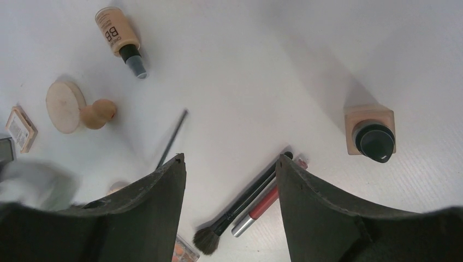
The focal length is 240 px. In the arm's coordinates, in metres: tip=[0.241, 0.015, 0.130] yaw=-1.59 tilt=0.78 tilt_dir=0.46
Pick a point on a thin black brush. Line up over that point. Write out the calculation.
Thin black brush: at (206, 238)
Spot straight below the gripper: (277, 124)
Gap right in the picture ≈ -0.084 m
Gap up in the picture ≈ -0.160 m
Picture right, in the arm's axes = (cos(yaw), sin(yaw)) = (cos(-1.59), sin(-1.59)) = (-0.019, -1.000)
Picture up, in the arm's axes = (-sin(yaw), cos(yaw)) = (1.000, -0.019)
Move = gap right × picture right + gap up × picture up = -0.084 × (-0.019, -1.000) + (-0.160) × (1.000, -0.019) = (-0.158, 0.087) m
Target = tip + move = (0.241, 0.015) + (-0.158, 0.087) = (0.083, 0.102) m
Distance to move = √((-0.158)² + 0.087²) = 0.180 m
Lined up before the move (within 0.02 m)? 0.180 ≥ 0.02, so no
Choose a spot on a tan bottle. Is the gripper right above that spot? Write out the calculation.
Tan bottle: at (111, 20)
Spot straight below the gripper: (277, 124)
Gap right in the picture ≈ -0.207 m
Gap up in the picture ≈ 0.120 m
Picture right, in the arm's axes = (cos(yaw), sin(yaw)) = (cos(-1.59), sin(-1.59)) = (-0.019, -1.000)
Picture up, in the arm's axes = (-sin(yaw), cos(yaw)) = (1.000, -0.019)
Move = gap right × picture right + gap up × picture up = -0.207 × (-0.019, -1.000) + 0.120 × (1.000, -0.019) = (0.124, 0.205) m
Target = tip + move = (0.241, 0.015) + (0.124, 0.205) = (0.365, 0.220) m
Distance to move = √(0.124² + 0.205²) = 0.240 m
Lined up (within 0.02 m)? 0.240 ≥ 0.02, so no
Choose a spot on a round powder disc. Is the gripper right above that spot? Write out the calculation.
Round powder disc: at (65, 101)
Spot straight below the gripper: (277, 124)
Gap right in the picture ≈ -0.355 m
Gap up in the picture ≈ 0.012 m
Picture right, in the arm's axes = (cos(yaw), sin(yaw)) = (cos(-1.59), sin(-1.59)) = (-0.019, -1.000)
Picture up, in the arm's axes = (-sin(yaw), cos(yaw)) = (1.000, -0.019)
Move = gap right × picture right + gap up × picture up = -0.355 × (-0.019, -1.000) + 0.012 × (1.000, -0.019) = (0.019, 0.355) m
Target = tip + move = (0.241, 0.015) + (0.019, 0.355) = (0.260, 0.370) m
Distance to move = √(0.019² + 0.355²) = 0.356 m
Lined up (within 0.02 m)? 0.356 ≥ 0.02, so no
